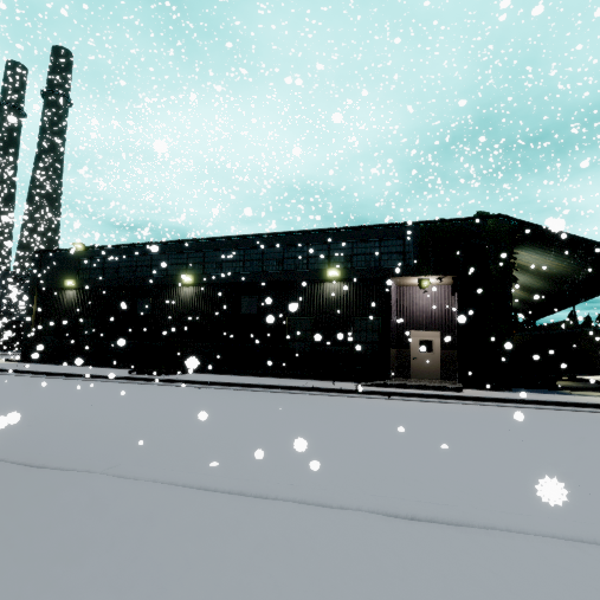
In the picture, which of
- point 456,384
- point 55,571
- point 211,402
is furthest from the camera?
point 456,384

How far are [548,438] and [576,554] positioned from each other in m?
6.30

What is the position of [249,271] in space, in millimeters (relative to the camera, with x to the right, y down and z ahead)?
(-2822, -1575, 21667)

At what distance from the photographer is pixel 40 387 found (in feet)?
49.0

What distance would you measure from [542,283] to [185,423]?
24032mm

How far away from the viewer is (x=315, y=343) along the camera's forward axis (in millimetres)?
19473

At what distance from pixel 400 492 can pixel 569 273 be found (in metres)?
20.9

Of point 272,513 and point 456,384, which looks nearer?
point 272,513

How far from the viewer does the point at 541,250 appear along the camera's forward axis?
18.5 m

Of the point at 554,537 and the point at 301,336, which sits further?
the point at 301,336

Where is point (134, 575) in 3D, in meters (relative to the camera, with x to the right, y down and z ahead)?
(-1.01, 1.70, 2.35)

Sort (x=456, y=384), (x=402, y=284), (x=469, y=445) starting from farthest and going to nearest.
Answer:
(x=402, y=284) > (x=456, y=384) > (x=469, y=445)

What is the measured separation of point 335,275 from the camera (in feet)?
63.9

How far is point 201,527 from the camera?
118 inches

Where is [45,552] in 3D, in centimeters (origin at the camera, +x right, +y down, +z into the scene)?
(-173, 172, 263)

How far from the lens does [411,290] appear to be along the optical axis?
2003 cm

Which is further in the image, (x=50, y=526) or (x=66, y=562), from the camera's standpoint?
(x=50, y=526)

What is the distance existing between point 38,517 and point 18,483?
102cm

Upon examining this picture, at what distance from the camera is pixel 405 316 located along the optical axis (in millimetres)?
19955

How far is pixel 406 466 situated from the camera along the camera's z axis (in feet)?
18.5

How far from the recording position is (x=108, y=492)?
12.1 feet

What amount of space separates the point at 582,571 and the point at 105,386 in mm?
16930

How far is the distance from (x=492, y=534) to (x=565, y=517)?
164 centimetres
